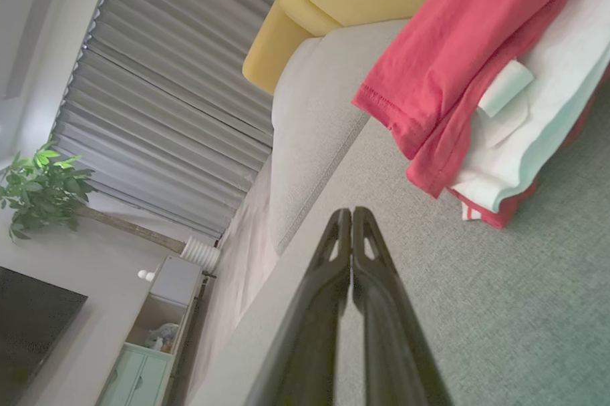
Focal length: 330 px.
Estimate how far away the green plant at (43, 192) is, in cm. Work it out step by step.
True span ≈ 75.9 cm
Edges: (22, 239), (60, 156)
Span in the image = √((60 - 22)² + (239 - 156)²) = 91 px
Distance = focal length × true span / span in the image = 330 × 75.9 / 91 = 275.2 cm
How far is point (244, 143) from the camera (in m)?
3.673
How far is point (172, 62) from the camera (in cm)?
322.1
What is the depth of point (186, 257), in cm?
316.7
